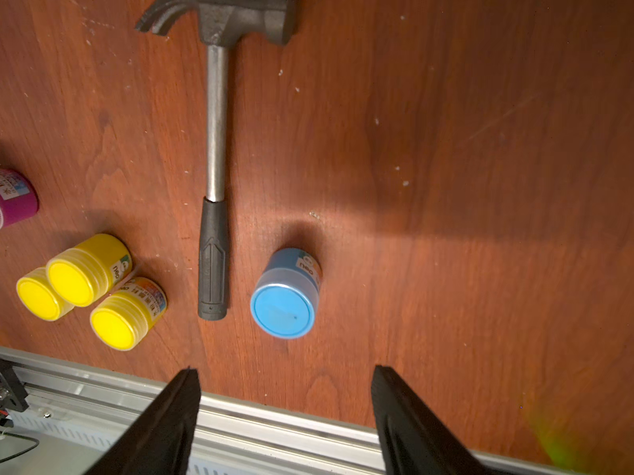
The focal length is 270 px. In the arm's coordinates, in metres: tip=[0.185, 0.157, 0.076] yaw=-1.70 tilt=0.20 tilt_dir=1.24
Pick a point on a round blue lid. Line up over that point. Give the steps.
Round blue lid: pixel (280, 307)
Going straight down, the gripper lands at: (304, 314)
Gap right in the image ≈ -0.011 m
Gap up in the image ≈ 0.002 m
Image right, in the arm's axes = (cos(yaw), sin(yaw)) = (cos(-1.70), sin(-1.70)) = (-0.129, -0.992)
Image up, in the arm's axes = (-sin(yaw), cos(yaw)) = (0.992, -0.129)
Move = gap right × image right + gap up × image up = -0.011 × (-0.129, -0.992) + 0.002 × (0.992, -0.129) = (0.003, 0.011) m
Target = tip + move = (0.185, 0.157) + (0.003, 0.011) = (0.188, 0.168) m
Length of the move = √(0.003² + 0.011²) = 0.011 m
Lined up before moving (within 0.02 m)? 0.011 < 0.02, so yes
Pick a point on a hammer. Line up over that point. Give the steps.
Hammer: pixel (230, 18)
Going straight down, the gripper lands at: (304, 314)
Gap right in the image ≈ -0.034 m
Gap up in the image ≈ 0.113 m
Image right, in the arm's axes = (cos(yaw), sin(yaw)) = (cos(-1.70), sin(-1.70)) = (-0.129, -0.992)
Image up, in the arm's axes = (-sin(yaw), cos(yaw)) = (0.992, -0.129)
Move = gap right × image right + gap up × image up = -0.034 × (-0.129, -0.992) + 0.113 × (0.992, -0.129) = (0.116, 0.019) m
Target = tip + move = (0.185, 0.157) + (0.116, 0.019) = (0.301, 0.176) m
Length of the move = √(0.116² + 0.019²) = 0.118 m
Lined up before moving (within 0.02 m)? 0.118 ≥ 0.02, so no
